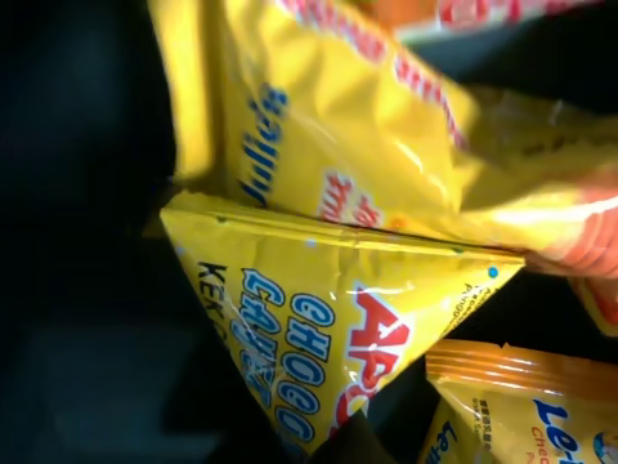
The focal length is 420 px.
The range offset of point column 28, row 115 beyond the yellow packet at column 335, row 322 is 3.3 cm.
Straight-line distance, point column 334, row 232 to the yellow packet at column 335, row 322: 1.3 cm.
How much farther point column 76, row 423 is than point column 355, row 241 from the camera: 7.1 cm.
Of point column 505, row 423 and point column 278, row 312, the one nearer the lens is point column 278, row 312.
